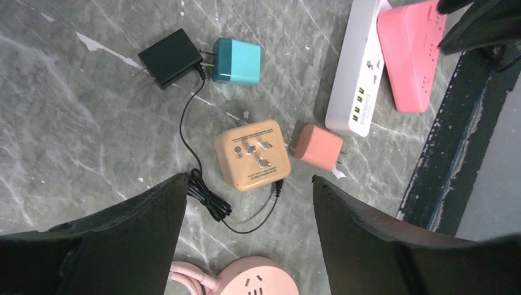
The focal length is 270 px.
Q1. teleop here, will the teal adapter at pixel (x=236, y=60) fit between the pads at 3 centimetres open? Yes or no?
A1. No

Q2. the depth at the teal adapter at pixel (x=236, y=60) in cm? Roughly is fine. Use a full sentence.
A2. Along the camera's viewing axis, the teal adapter at pixel (x=236, y=60) is 26 centimetres out.

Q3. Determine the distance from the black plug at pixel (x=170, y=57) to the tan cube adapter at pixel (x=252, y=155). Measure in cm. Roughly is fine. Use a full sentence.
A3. A string stretched from the black plug at pixel (x=170, y=57) to the tan cube adapter at pixel (x=252, y=155) would measure 12 centimetres.

